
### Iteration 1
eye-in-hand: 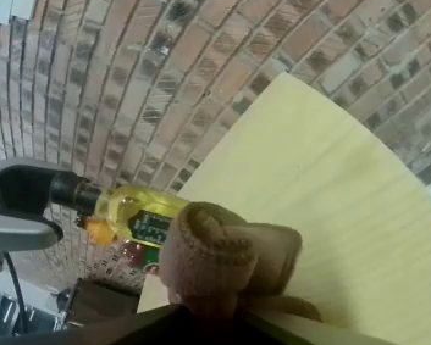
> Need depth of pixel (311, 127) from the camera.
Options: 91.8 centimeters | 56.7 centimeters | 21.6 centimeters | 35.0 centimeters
21.6 centimeters
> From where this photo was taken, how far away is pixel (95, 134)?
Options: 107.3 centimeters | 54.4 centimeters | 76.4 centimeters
54.4 centimeters

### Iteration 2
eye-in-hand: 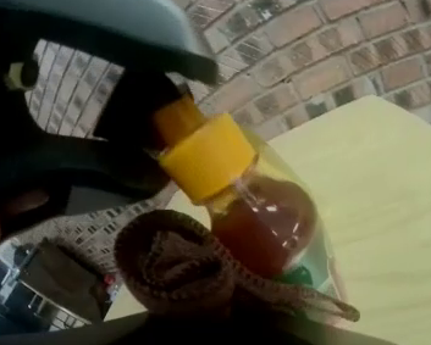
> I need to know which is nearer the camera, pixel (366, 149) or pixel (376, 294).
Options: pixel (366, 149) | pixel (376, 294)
pixel (376, 294)
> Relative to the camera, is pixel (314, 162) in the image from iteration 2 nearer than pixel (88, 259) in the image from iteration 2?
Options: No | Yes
Yes
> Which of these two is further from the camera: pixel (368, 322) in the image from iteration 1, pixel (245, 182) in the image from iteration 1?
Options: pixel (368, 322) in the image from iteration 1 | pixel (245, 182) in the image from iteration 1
pixel (245, 182) in the image from iteration 1
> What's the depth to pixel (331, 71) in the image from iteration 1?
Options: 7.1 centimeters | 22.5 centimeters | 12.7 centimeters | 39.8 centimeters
39.8 centimeters
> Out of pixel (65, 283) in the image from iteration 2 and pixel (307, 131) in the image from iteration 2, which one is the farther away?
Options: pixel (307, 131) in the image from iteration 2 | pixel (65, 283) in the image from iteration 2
pixel (65, 283) in the image from iteration 2
